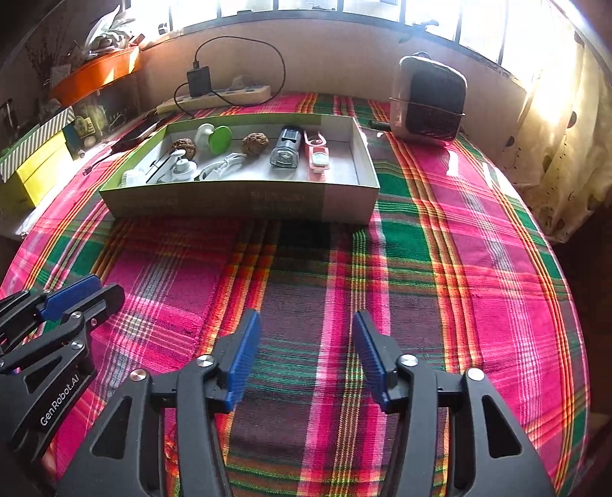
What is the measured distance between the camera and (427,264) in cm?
15.3

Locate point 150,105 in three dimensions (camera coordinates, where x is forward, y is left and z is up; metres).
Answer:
(0.460, 0.442, 0.431)

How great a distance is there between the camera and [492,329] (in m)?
0.119

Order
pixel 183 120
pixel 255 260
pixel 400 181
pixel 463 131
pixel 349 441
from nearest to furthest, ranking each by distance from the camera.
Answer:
pixel 349 441 → pixel 255 260 → pixel 400 181 → pixel 183 120 → pixel 463 131

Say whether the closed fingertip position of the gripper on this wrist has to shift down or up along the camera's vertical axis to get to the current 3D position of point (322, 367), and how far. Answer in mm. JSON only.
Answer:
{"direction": "down", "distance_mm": 20}

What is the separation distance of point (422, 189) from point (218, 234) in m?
0.198

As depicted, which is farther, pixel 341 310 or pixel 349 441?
pixel 341 310

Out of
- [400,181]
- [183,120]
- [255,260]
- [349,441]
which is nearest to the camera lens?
[349,441]

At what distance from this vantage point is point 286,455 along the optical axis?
0.267ft

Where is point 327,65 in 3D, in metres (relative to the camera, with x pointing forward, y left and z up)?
(0.397, -0.053, 0.427)

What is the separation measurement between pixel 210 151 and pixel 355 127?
16.6 centimetres

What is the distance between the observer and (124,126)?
392mm

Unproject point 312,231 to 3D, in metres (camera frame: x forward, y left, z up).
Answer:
(0.168, -0.006, 0.018)

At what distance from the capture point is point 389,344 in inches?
3.28

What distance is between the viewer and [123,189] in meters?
0.148

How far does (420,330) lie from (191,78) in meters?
0.562

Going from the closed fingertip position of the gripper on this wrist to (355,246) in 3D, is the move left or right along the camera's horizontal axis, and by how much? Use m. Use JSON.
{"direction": "right", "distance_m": 0.034}

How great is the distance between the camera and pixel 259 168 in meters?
0.218

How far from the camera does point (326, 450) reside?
8.4 cm

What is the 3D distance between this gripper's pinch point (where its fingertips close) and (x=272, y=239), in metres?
0.063

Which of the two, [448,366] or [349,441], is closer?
[349,441]

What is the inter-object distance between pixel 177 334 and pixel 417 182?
25.0 cm

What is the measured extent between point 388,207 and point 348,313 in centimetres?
10.6

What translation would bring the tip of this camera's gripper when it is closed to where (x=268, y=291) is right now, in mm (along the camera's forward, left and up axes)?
(9, 22, 16)

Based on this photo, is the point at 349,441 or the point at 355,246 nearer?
the point at 349,441

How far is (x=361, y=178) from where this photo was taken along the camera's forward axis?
0.198 meters

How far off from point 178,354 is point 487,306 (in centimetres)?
20.5
